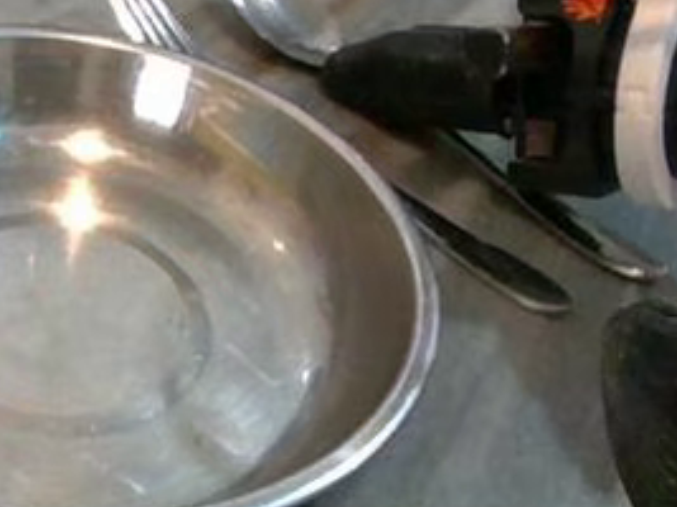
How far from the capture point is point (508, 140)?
34.5 centimetres

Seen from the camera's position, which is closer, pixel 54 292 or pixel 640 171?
pixel 54 292

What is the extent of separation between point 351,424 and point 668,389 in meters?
0.117

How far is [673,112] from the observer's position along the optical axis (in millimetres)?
274

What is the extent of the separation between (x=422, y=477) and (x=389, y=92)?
0.140 m

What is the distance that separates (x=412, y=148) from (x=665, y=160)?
0.077 m

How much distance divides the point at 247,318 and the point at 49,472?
0.206 ft

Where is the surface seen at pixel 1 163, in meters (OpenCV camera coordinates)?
(-0.083, -0.022, 0.245)

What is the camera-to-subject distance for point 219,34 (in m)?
0.349

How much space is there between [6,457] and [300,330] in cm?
7.5

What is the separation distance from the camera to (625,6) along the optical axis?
278 millimetres

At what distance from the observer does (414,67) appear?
316mm

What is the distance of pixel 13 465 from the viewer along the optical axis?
192mm

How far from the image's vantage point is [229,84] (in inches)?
10.30

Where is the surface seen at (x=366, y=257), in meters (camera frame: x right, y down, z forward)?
(0.006, 0.001, 0.246)

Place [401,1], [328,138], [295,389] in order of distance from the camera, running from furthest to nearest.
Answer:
1. [401,1]
2. [328,138]
3. [295,389]

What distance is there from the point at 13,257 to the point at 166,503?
2.81 inches

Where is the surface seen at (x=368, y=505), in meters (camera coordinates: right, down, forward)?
(0.006, 0.052, 0.215)

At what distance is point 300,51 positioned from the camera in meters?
0.349

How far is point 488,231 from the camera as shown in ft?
0.989

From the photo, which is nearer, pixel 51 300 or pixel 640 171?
pixel 51 300

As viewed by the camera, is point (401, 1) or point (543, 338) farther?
point (401, 1)

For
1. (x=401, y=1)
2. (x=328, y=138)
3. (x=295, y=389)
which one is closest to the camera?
(x=295, y=389)
